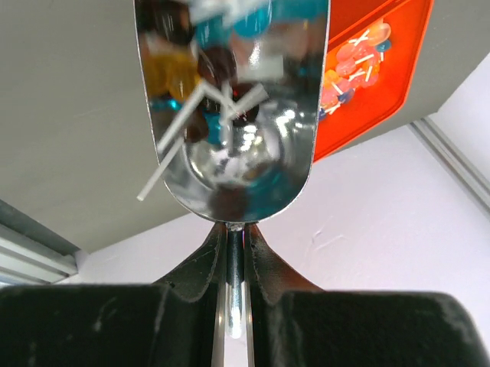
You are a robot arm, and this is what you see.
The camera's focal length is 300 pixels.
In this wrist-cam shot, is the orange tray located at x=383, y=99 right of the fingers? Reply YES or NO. YES.
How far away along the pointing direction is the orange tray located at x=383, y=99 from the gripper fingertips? 24.6 cm.
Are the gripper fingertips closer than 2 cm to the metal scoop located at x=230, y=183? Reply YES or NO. NO.
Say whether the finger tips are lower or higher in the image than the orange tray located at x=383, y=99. Lower.
